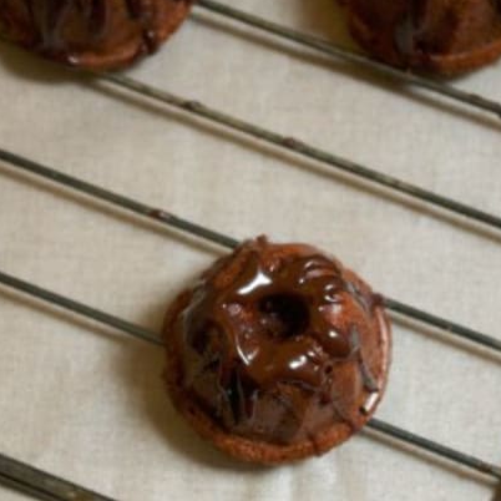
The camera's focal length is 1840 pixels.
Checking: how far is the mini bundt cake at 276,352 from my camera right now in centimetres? roughly 50.4cm
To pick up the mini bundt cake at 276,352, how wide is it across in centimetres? roughly 6.3cm
